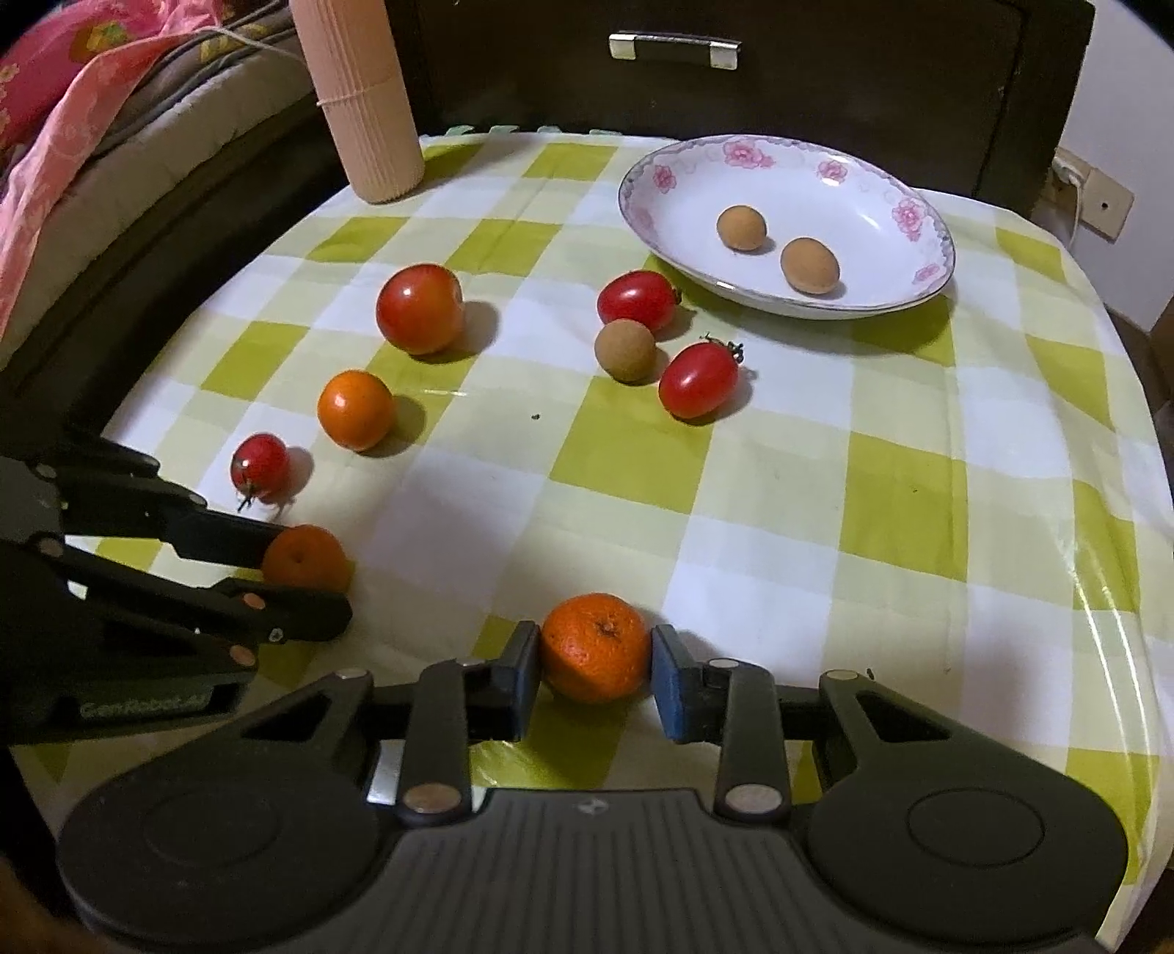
### If the metal handle were in the middle of the frame, which direction, left or right, would the camera turn to put the large round red tomato at pixel (x=422, y=303) there instead?
a. left b. right
a

### If the wrist camera rolled 180 degrees about its lens axis, on which side of the small tan round fruit at pixel (x=625, y=349) would the large round red tomato at pixel (x=422, y=303) appear, right or left?
a. right b. left
a

